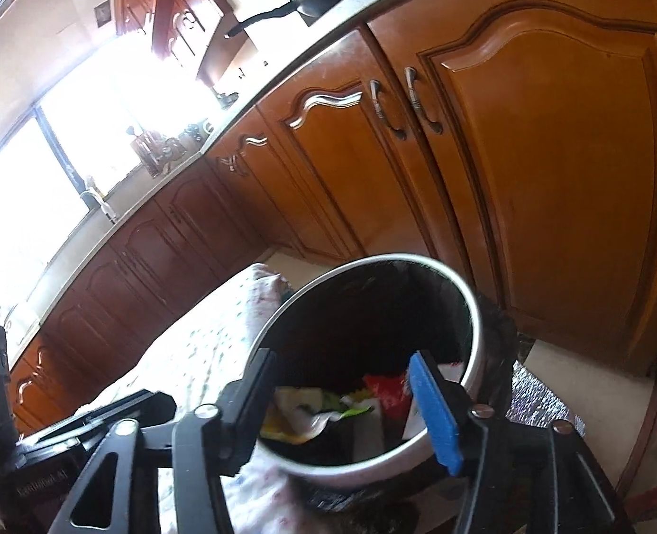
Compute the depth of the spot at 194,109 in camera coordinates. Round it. 182 cm
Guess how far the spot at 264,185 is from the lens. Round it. 108 cm
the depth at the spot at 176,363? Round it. 39 cm
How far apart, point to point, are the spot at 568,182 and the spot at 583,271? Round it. 16 cm
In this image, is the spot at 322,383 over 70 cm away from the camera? no
